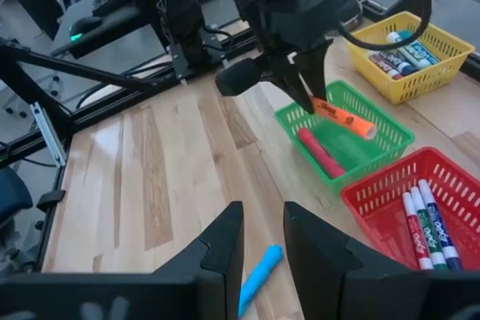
Q: The blue marker near (x=449, y=249), left of the hand or right of it?
A: right
Q: How far ahead of your fingertips is the blue marker near (x=449, y=249), counting only the way the gripper faces (m)?
A: roughly 0.134 m
